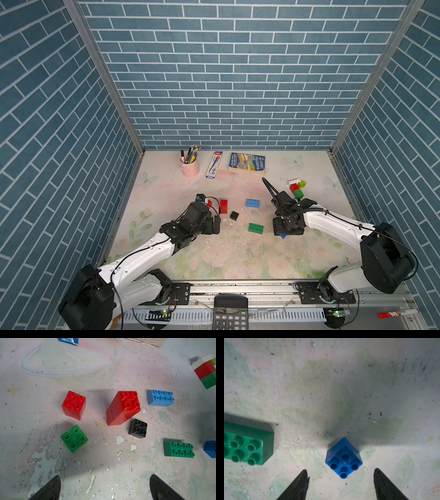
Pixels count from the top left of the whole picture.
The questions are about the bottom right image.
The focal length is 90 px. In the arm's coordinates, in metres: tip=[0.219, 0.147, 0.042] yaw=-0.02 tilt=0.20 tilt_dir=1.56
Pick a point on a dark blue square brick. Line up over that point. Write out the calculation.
Dark blue square brick: at (343, 460)
Spot straight below the gripper: (339, 463)
Error right in the picture ≈ 0.005 m
Error up in the picture ≈ 0.004 m
Picture right, in the arm's axes = (cos(yaw), sin(yaw)) = (cos(-0.02), sin(-0.02)) = (1.000, -0.020)
Picture up, in the arm's axes = (-sin(yaw), cos(yaw)) = (0.020, 1.000)
Move = error right × picture right + error up × picture up = 0.005 × (1.000, -0.020) + 0.004 × (0.020, 1.000) = (0.005, 0.004) m
New position = tip + move = (0.219, 0.147) + (0.005, 0.004) = (0.224, 0.151) m
Length of the move = √(0.005² + 0.004²) = 0.006 m
Already lined up (within 0.02 m)? 0.006 < 0.02, so yes
